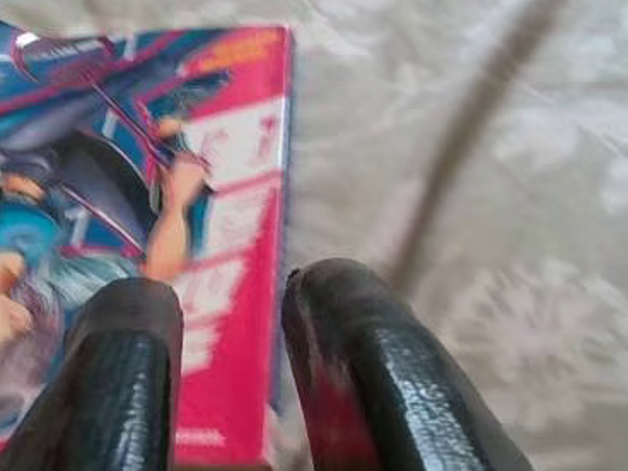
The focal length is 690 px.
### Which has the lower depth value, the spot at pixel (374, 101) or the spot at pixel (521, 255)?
spot at pixel (521, 255)

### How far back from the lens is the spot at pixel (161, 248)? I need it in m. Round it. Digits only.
0.22

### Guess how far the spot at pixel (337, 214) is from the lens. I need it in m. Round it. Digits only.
0.24

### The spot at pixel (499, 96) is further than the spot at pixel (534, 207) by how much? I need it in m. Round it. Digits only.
0.04

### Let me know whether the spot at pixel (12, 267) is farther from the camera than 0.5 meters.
No

